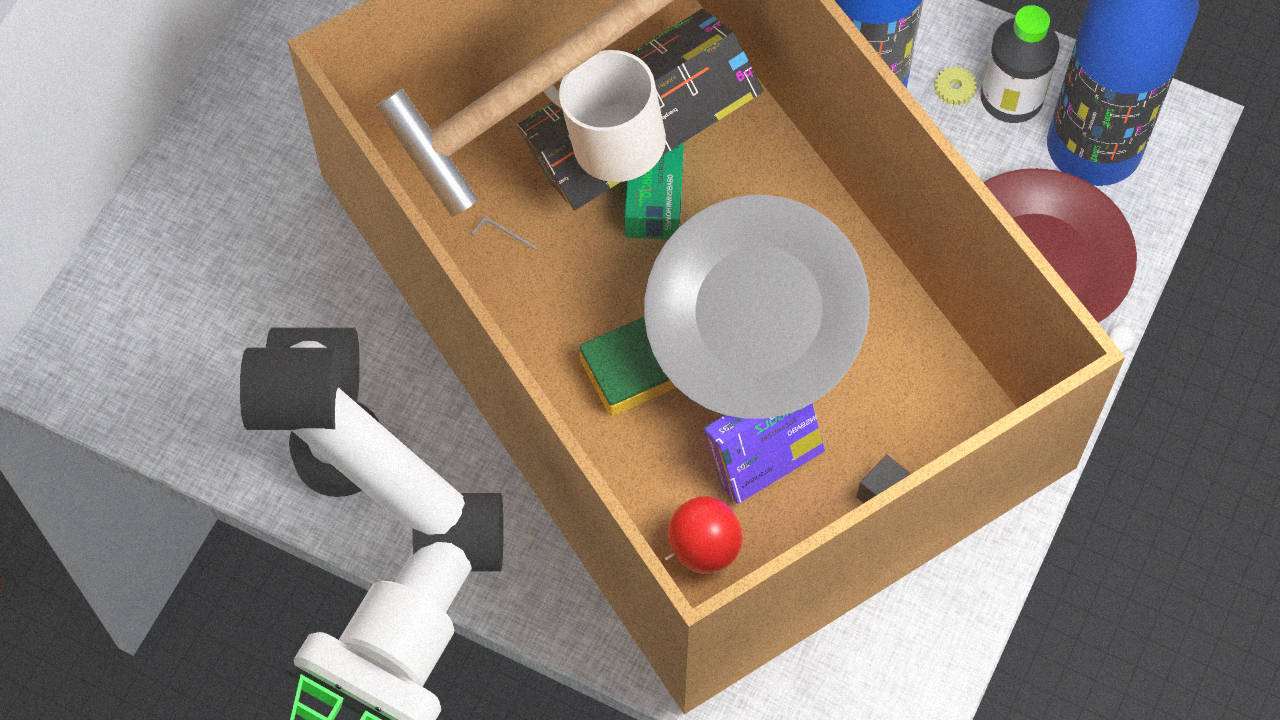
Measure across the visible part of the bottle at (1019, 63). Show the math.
Real size ≈ 5.7 cm
Edge pixels: (989, 55), (1052, 72)
Size in pixels = √((1052 - 989)² + (72 - 55)²) = 65 px
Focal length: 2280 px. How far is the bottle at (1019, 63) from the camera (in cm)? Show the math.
Distance = focal length · real size / size in pixels = 2280 · 5.7 / 65 = 199.9 cm
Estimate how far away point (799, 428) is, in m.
1.902
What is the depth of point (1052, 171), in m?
2.041
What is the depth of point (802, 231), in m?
1.899
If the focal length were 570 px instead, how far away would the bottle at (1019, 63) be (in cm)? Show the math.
Distance = focal length · real size / size in pixels = 570 · 5.7 / 65 = 50.0 cm
